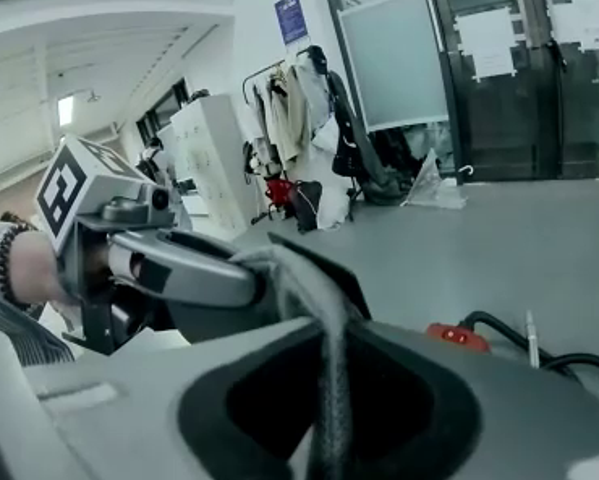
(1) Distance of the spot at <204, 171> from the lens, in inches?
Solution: About 125.9 inches.
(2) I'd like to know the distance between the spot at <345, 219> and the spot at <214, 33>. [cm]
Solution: About 284.3 centimeters.
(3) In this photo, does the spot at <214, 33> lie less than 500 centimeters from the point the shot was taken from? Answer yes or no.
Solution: Yes.
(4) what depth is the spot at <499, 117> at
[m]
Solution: About 1.518 meters.
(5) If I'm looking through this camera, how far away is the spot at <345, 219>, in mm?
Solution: About 2219 millimeters.
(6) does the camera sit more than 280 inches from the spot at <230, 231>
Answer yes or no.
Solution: No.
